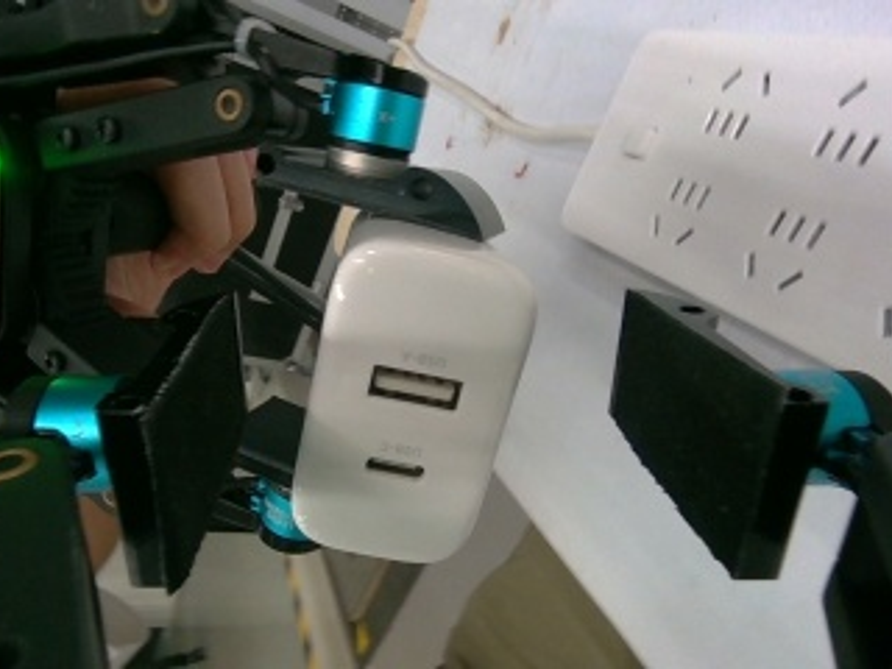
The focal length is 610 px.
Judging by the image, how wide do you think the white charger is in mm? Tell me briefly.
About 36 mm.
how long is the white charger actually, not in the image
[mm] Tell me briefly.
I make the white charger about 63 mm.
